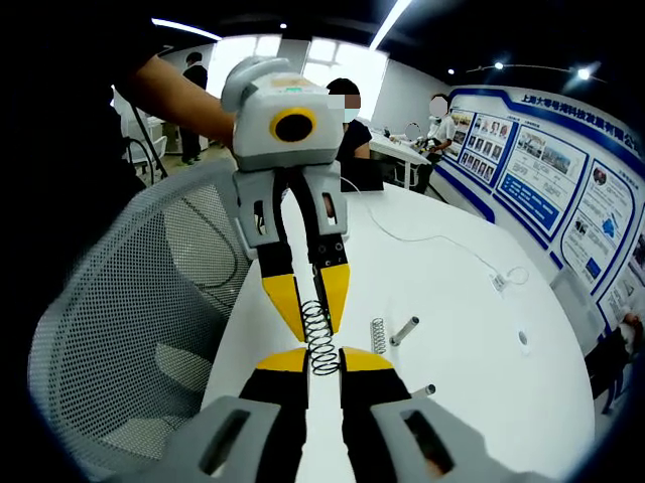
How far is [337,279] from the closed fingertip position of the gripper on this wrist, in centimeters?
4.5

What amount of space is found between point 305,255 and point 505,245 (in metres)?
0.90

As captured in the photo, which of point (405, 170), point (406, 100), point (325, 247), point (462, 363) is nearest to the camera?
point (325, 247)

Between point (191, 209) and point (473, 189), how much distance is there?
347.5 cm

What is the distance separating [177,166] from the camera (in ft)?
7.90

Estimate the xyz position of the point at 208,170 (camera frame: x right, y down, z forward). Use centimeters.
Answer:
(-17.0, -11.4, 25.8)

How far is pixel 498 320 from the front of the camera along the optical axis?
33.5 centimetres

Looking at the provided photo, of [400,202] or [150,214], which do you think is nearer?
[150,214]

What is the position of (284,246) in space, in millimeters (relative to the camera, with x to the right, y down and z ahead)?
(-28, -2, 140)

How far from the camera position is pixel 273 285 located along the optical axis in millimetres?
132

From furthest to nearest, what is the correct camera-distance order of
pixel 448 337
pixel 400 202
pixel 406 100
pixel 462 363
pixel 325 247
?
pixel 406 100, pixel 400 202, pixel 448 337, pixel 462 363, pixel 325 247

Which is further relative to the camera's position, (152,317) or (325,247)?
(152,317)

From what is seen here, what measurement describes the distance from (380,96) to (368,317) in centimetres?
462.7

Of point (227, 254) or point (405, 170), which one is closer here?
point (227, 254)

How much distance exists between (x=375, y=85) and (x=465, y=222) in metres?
4.17

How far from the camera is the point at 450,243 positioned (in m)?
0.55

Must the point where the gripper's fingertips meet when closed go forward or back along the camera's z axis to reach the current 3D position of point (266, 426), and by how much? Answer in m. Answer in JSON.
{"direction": "back", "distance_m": 0.082}

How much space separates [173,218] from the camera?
216mm

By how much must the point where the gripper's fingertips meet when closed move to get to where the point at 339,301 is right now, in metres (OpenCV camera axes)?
(0.005, -0.027, 0.013)

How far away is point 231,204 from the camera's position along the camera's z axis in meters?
0.31

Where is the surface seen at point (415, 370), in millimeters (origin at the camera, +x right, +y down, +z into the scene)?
(121, 164, 235)

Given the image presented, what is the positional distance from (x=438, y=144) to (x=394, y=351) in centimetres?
264.5

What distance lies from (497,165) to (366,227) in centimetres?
290.7

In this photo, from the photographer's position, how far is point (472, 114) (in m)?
2.46

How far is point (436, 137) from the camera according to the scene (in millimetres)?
2072

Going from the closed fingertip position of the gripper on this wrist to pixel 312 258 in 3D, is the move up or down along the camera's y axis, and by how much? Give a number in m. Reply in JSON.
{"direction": "up", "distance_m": 0.056}

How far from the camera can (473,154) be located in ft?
8.36
